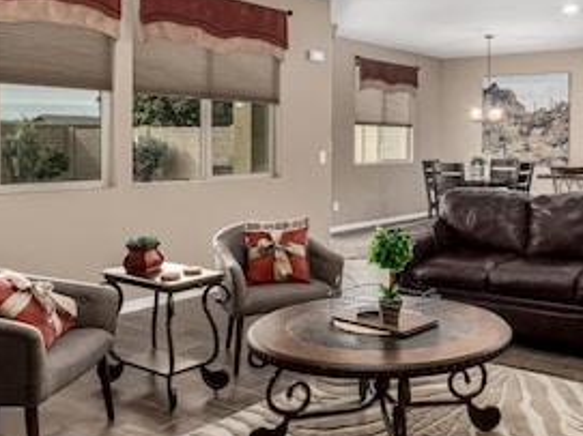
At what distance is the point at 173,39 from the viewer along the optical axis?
5.16 metres

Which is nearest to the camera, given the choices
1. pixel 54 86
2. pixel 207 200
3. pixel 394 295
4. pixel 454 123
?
pixel 394 295

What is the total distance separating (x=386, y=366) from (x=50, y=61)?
3.35 meters

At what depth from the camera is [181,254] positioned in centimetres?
551

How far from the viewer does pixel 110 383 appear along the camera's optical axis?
349 centimetres

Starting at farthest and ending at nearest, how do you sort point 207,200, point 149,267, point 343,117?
point 343,117 > point 207,200 > point 149,267

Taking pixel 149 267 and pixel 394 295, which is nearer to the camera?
pixel 394 295

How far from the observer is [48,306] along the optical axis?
2990mm

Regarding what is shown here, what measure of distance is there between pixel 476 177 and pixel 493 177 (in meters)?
0.26

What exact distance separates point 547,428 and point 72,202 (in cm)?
338

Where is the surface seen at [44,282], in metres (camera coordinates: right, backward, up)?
(-0.99, -3.12, -0.25)

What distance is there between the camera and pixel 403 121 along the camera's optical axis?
32.8 feet

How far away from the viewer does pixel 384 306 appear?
9.09ft

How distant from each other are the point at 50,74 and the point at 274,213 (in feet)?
7.35

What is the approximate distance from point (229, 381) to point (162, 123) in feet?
8.35

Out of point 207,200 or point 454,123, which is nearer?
point 207,200

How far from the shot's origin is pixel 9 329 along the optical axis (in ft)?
8.45

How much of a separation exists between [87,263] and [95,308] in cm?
188

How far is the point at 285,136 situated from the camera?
6122 mm

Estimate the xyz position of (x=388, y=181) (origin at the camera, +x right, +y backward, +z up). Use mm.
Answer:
(1448, -9796, 544)

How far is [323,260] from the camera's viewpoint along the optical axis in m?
4.14

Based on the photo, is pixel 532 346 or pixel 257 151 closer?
pixel 532 346

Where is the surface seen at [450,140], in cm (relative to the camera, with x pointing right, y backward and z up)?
(263, -1068, 127)
